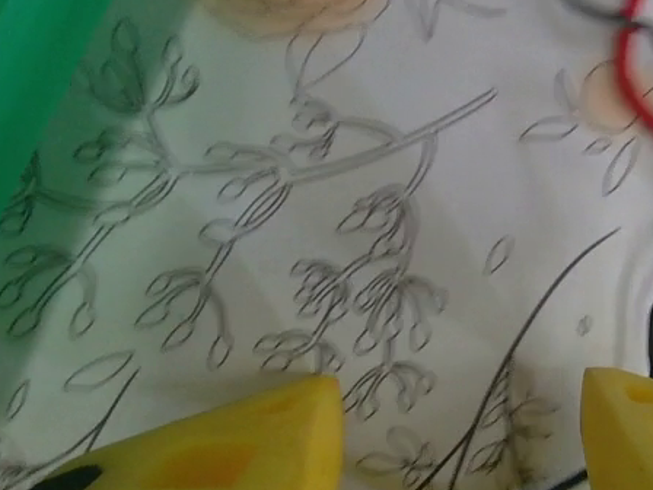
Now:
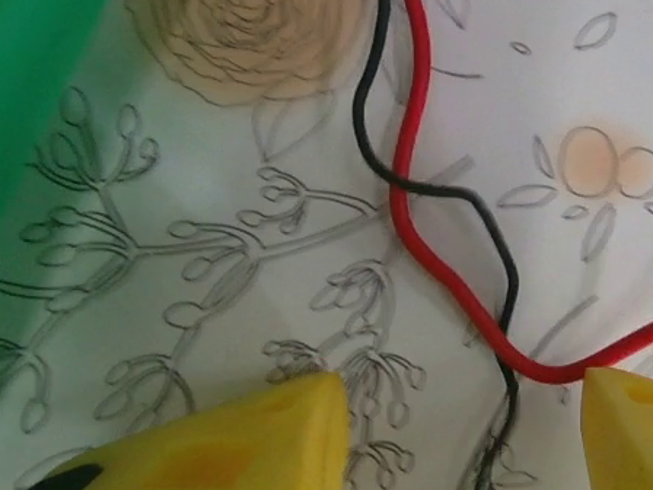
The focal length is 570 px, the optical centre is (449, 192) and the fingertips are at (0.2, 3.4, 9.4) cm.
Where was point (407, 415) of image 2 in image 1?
[429, 338]
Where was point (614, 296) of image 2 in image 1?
[638, 230]
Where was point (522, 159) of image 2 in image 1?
[545, 93]
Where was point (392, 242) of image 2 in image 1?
[417, 169]
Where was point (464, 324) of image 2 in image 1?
[486, 252]
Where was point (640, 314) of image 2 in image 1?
out of view
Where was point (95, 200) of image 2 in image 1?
[141, 123]
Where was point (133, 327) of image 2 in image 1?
[172, 241]
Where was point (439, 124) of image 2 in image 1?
[463, 58]
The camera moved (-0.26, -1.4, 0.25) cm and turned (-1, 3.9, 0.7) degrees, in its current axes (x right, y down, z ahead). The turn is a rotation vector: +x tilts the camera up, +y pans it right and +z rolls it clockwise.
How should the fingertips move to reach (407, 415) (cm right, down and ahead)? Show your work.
Same point in image 1: (429, 338)
Lens distortion: small
Corrected for the turn = (429, 338) rotated by (1, -3.9, -0.7) degrees = (392, 329)
Disparity in y = 329 - 415 = -86 px
Pixels from centre = 329 - 192 = 137 px
Depth = (focal length * move down - pixels from centre * move ahead) / disparity = (570 * (-1.4) - 137 * 0.25) / (-86) = (-798 - 34.25) / (-86) = -832.25 / (-86) = 9.7 cm
Right of the camera = (x - centre x) * depth / focal length = (407 - 449) * 9.7 / 570 = -0.7 cm
Down from the camera = (y - centre y) * depth / focal length = (415 - 192) * 9.7 / 570 = 3.8 cm
From the fingertips = (right, down, depth) - fingertips = (-0.7, 3.8, 9.7) - (0.2, 3.4, 9.4) = (-0.9, 0.4, 0.3) cm
If I closed now, would that point be between the fingertips? yes
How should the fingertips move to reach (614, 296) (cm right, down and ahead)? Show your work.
Same point in image 1: (638, 230)
Lens distortion: small
Corrected for the turn = (638, 230) rotated by (1, -3.9, -0.7) degrees = (596, 217)
Disparity in y = 217 - 296 = -79 px
Pixels from centre = 217 - 192 = 25 px
Depth = (focal length * move down - pixels from centre * move ahead) / disparity = (570 * (-1.4) - 25 * 0.25) / (-79) = (-798 - 6.25) / (-79) = -804.25 / (-79) = 10.2 cm
Right of the camera = (x - centre x) * depth / focal length = (614 - 449) * 10.2 / 570 = 3.0 cm
Down from the camera = (y - centre y) * depth / focal length = (296 - 192) * 10.2 / 570 = 1.9 cm
From the fingertips = (right, down, depth) - fingertips = (3.0, 1.9, 10.2) - (0.2, 3.4, 9.4) = (2.8, -1.5, 0.8) cm
If I closed now, would that point be between the fingertips? maybe
